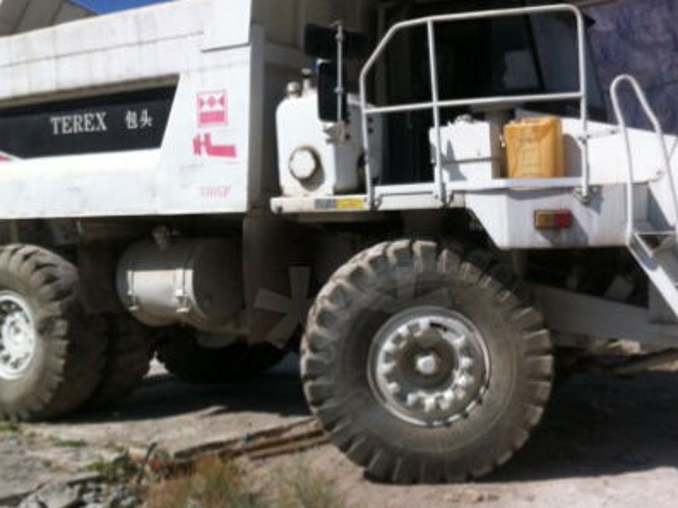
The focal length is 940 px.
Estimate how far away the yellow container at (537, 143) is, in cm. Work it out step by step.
Endpoints: (533, 116), (533, 178)
True size ~ 30.4 cm
Size in the image = 178 - 116 = 62 px
Depth = focal length * true size / size in the image = 940 * 30.4 / 62 = 460.9 cm
